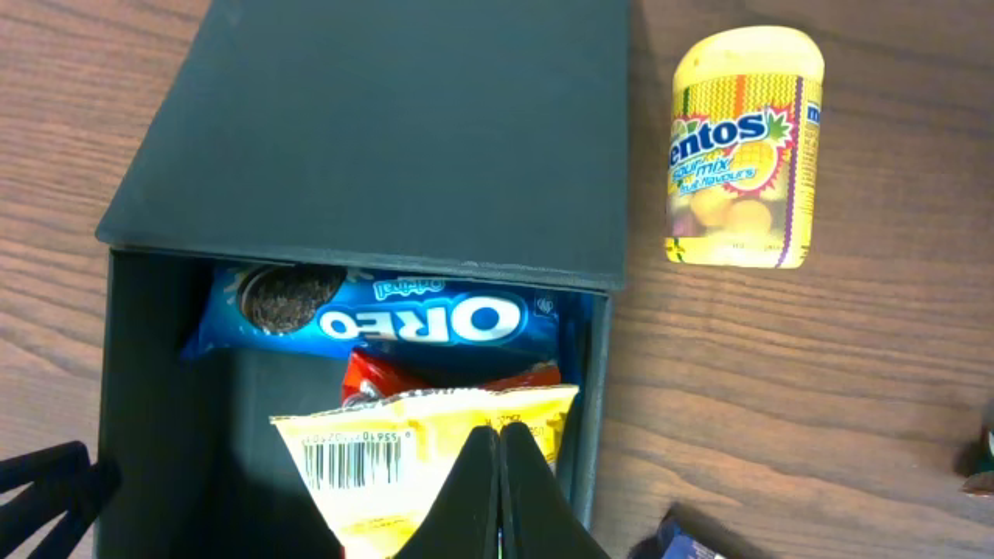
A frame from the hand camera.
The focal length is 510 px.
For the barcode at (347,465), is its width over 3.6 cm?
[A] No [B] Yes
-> A
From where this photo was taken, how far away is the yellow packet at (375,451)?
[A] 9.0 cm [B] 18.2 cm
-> B
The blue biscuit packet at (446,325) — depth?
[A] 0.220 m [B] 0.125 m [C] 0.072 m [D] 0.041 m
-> A
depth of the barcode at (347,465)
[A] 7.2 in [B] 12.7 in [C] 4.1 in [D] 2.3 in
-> A
